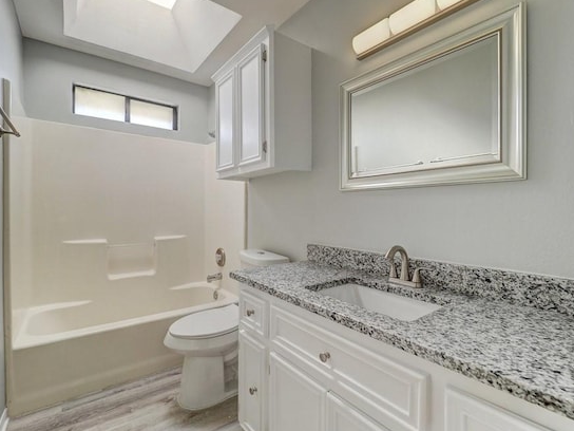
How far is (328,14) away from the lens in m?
1.69

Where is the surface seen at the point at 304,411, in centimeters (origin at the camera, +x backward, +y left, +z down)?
(-108, -6, 73)

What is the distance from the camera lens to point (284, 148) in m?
1.67

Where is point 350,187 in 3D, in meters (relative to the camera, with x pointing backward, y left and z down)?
(-1.53, -0.33, -0.15)

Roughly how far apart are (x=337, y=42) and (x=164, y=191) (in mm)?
2245

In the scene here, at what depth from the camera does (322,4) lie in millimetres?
1724

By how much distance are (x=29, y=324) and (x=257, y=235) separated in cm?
183

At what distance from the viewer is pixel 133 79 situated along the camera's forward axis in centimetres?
311

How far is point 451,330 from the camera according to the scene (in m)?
0.79

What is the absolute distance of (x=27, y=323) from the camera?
2.06 metres

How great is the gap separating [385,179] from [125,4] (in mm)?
2779

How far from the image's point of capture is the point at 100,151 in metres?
2.65

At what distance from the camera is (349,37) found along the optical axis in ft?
5.14

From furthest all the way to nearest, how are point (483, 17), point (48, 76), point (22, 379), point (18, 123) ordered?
1. point (48, 76)
2. point (18, 123)
3. point (22, 379)
4. point (483, 17)

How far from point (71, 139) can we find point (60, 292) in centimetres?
135

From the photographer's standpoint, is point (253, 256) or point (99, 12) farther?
point (99, 12)

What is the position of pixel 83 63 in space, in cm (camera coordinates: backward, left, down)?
(-280, 207, -154)

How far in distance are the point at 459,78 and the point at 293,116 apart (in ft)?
2.80

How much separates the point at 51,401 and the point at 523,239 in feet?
8.76

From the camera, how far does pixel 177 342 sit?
1739 mm

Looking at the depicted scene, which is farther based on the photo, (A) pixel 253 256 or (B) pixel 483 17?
(A) pixel 253 256

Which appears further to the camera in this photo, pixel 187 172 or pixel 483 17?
pixel 187 172

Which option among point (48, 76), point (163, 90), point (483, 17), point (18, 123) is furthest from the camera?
point (163, 90)
